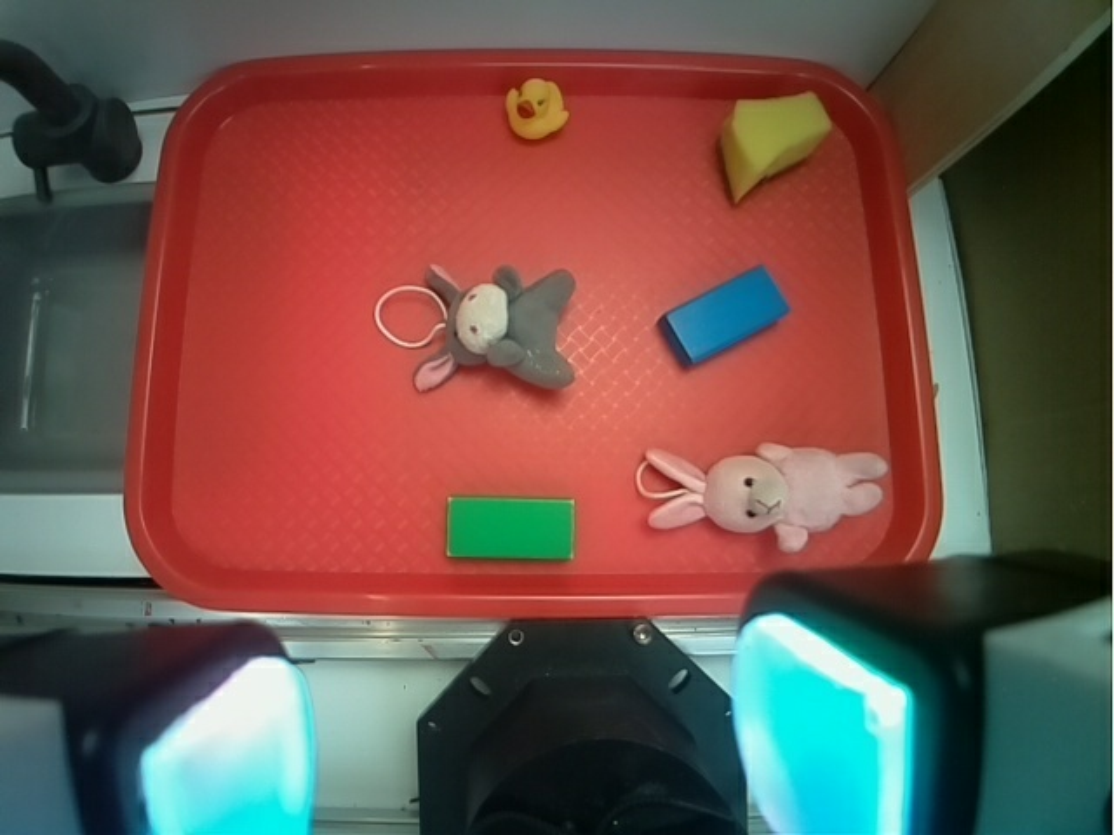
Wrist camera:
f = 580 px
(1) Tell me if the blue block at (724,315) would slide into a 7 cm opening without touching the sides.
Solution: yes
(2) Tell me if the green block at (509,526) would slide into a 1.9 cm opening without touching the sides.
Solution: no
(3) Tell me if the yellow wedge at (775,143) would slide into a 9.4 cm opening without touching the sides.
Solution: yes
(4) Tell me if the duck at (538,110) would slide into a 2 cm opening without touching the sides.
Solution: no
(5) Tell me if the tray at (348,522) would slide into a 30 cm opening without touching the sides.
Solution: no
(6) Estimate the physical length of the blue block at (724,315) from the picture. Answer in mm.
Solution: around 64 mm
